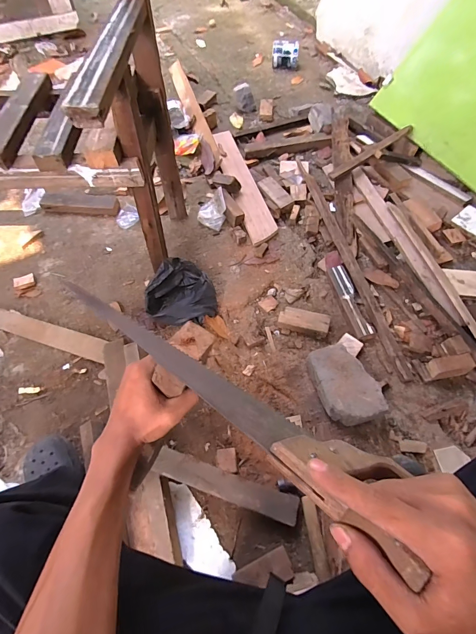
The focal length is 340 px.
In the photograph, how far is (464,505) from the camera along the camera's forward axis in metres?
0.202

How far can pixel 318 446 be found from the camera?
264 millimetres

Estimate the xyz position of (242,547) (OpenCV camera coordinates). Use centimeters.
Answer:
(1.0, 50.5, 73.8)

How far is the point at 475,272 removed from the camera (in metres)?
1.036

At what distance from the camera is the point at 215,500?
0.787 m

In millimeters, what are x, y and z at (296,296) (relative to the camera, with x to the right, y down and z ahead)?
(177, -62, 1033)

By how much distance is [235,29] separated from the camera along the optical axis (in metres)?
1.925

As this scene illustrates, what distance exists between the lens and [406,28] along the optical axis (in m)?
1.392

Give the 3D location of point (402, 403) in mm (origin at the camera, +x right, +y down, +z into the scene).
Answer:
(421, 223, 867)

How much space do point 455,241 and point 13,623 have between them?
51.88 inches

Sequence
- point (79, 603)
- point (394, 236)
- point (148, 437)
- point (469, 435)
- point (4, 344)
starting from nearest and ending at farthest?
1. point (79, 603)
2. point (148, 437)
3. point (469, 435)
4. point (4, 344)
5. point (394, 236)

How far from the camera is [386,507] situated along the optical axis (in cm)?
20.0

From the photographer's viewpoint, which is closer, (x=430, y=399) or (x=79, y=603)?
(x=79, y=603)

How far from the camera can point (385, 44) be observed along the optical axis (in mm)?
1501

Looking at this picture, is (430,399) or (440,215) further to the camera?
(440,215)

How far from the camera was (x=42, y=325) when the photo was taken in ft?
3.247

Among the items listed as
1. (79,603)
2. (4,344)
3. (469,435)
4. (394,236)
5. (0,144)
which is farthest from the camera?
(394,236)

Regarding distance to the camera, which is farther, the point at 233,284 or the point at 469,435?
the point at 233,284

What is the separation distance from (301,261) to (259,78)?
45.18 inches

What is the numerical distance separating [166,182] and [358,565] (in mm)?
1078

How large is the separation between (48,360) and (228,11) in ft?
7.480

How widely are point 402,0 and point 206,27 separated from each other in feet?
3.546

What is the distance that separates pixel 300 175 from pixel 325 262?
0.388m
